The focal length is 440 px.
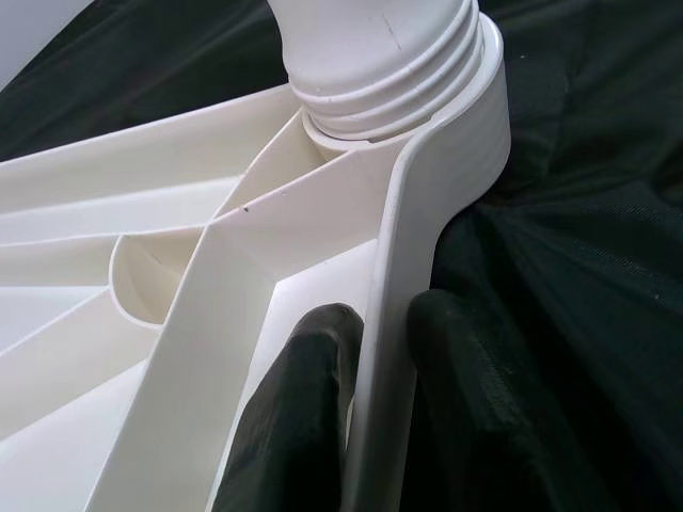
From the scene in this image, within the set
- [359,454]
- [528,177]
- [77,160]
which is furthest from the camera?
[77,160]

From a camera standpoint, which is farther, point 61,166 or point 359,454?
point 61,166

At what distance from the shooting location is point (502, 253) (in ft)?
0.403

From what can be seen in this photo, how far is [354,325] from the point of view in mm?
88

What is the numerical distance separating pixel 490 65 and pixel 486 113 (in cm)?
1.2

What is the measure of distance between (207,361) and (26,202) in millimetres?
229

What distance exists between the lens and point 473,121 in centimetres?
11.6

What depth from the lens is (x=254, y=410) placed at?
0.214 feet

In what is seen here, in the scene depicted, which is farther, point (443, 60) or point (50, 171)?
point (50, 171)

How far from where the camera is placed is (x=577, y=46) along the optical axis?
0.513ft

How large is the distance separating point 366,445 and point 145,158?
0.656ft

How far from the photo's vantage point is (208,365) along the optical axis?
132 mm

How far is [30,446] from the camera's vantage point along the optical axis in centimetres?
17.4

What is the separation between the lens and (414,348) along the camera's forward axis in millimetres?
87

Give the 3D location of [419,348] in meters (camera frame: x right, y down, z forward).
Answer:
(0.015, 0.018, 0.084)

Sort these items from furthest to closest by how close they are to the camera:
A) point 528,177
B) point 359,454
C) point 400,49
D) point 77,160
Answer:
point 77,160 → point 528,177 → point 400,49 → point 359,454

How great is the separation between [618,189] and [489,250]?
0.130 feet

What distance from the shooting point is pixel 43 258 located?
20.5cm

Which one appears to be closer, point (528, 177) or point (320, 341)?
point (320, 341)

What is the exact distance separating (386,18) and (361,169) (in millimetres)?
38

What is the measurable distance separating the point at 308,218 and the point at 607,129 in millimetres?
97

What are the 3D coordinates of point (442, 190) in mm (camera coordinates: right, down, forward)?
(28, -19, 124)

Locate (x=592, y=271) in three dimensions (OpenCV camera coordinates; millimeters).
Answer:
(64, 4, 111)
